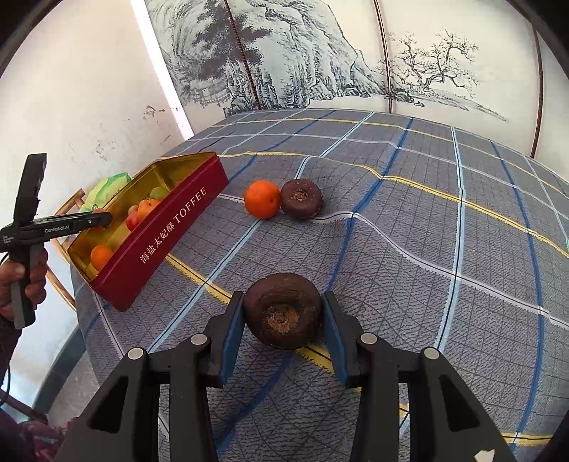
Q: If the dark brown fruit at x=283, y=304 and the small orange fruit at x=261, y=198 were slid sideways until both sat on one line of sight from the camera, which would block the view of the other, the small orange fruit at x=261, y=198 or the dark brown fruit at x=283, y=304?
A: the dark brown fruit
Q: Suppose a cable pulls the small orange fruit at x=261, y=198 and the dark brown fruit at x=283, y=304 toward the lens at the same speed. Does the dark brown fruit at x=283, y=304 arrive first?
A: yes
